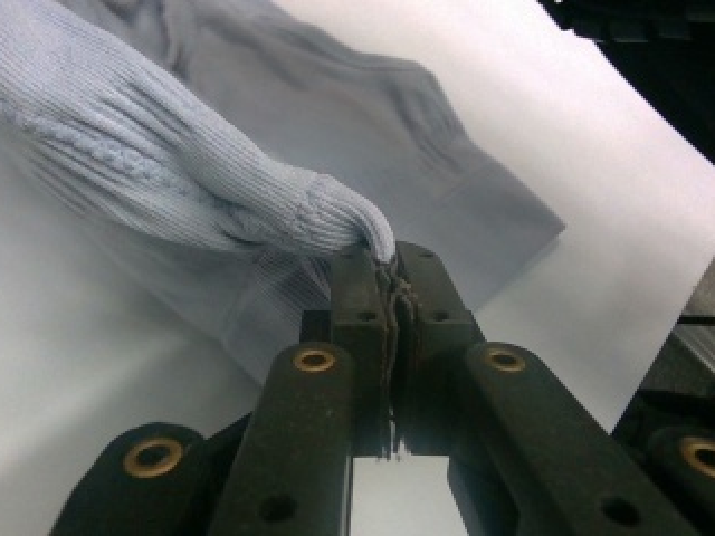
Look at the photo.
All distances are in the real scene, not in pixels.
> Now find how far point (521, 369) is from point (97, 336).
About 16.7 cm.
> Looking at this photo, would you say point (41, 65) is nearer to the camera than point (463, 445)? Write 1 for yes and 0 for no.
0
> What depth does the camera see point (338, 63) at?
Depth: 29.5 cm.
